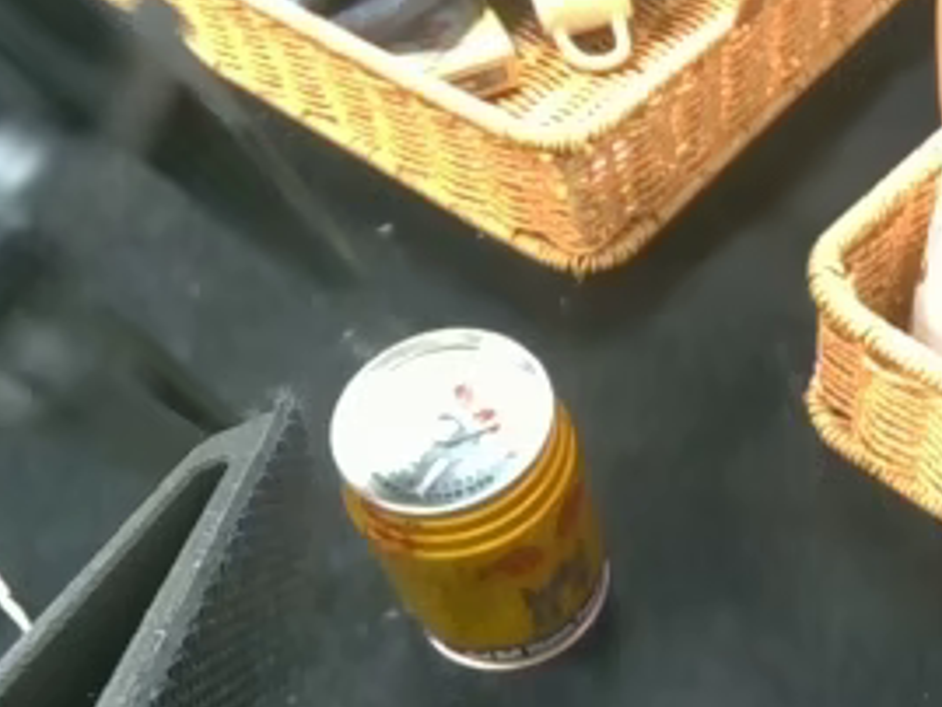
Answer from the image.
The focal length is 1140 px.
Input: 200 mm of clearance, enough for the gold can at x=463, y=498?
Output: Yes
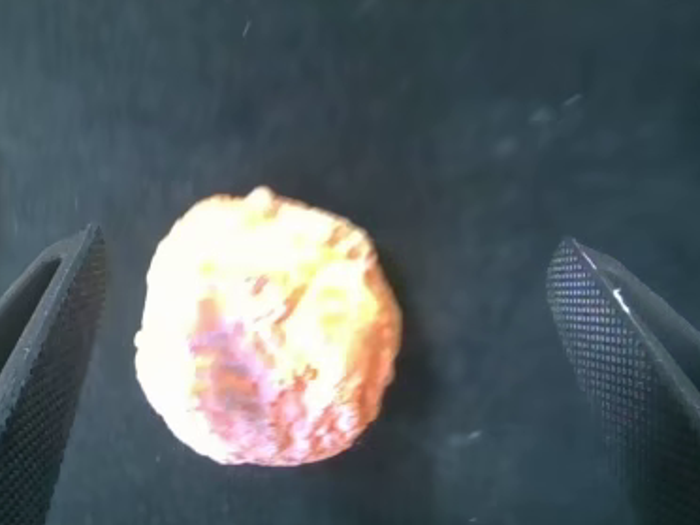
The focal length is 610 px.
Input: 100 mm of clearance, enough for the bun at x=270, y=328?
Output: Yes
